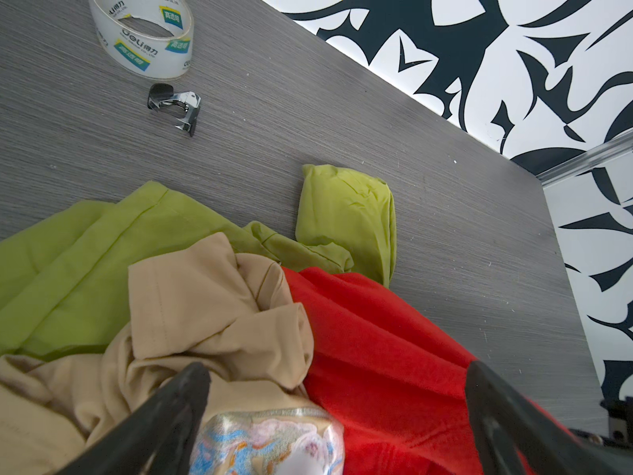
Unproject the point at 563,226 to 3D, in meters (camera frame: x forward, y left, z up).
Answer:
(0.717, -0.713, 0.030)

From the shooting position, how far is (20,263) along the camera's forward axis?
7.46 inches

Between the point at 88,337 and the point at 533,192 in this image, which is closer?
the point at 88,337

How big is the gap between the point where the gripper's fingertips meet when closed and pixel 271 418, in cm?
8.4

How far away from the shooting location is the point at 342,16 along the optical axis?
0.463m

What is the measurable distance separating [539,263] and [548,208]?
22.7 cm

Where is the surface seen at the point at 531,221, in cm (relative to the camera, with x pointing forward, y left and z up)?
(63.0, -54.1, 3.7)

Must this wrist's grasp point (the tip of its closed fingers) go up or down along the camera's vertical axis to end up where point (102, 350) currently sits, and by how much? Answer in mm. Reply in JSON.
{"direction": "down", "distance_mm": 23}

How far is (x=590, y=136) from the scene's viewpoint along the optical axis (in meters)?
0.633

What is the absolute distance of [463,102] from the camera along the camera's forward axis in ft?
1.925

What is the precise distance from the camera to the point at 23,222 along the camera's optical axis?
225 mm

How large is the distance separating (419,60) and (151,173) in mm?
527

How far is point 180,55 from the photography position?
29.4cm

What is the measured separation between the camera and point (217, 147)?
1.037 feet

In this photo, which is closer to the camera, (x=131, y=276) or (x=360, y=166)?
(x=131, y=276)

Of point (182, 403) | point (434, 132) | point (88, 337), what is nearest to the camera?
point (182, 403)

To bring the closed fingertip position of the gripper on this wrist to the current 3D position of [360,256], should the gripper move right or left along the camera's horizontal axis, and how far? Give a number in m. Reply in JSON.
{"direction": "right", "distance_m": 0.050}

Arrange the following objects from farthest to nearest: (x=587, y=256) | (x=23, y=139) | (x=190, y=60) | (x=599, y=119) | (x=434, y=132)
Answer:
(x=587, y=256), (x=599, y=119), (x=434, y=132), (x=190, y=60), (x=23, y=139)

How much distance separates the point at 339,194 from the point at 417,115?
352mm

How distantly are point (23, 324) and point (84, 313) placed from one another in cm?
2.7

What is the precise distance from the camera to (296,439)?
160 mm

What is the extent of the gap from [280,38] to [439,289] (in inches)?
17.83

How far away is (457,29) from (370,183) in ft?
1.243

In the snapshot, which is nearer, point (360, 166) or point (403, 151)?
point (360, 166)

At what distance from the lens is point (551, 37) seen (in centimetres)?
45.5

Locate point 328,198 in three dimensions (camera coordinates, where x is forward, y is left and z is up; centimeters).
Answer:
(30.6, -1.6, 4.3)

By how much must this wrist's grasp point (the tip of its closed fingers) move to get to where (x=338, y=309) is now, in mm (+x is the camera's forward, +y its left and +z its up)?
(104, -12, -3)
